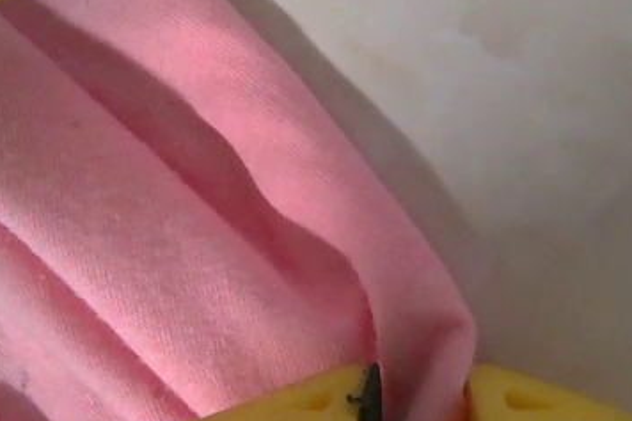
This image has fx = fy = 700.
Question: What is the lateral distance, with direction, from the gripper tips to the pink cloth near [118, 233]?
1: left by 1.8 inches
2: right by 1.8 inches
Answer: 1: left by 1.8 inches

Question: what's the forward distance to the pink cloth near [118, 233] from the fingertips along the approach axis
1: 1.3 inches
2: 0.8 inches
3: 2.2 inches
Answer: 2: 0.8 inches

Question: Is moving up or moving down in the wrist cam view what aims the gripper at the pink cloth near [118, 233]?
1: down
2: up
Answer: 2: up

